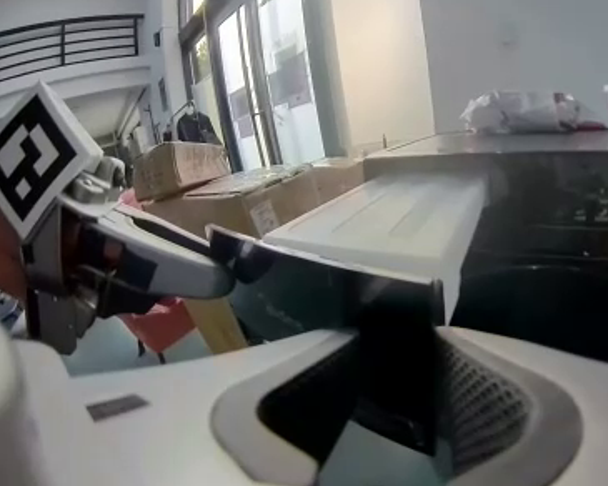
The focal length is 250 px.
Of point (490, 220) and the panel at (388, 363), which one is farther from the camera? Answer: point (490, 220)
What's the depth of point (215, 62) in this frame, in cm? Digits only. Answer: 255.4
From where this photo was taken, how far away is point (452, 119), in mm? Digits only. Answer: 908
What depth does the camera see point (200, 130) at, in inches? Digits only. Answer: 103.7
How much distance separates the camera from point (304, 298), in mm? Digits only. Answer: 132
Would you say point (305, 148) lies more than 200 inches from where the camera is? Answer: No.
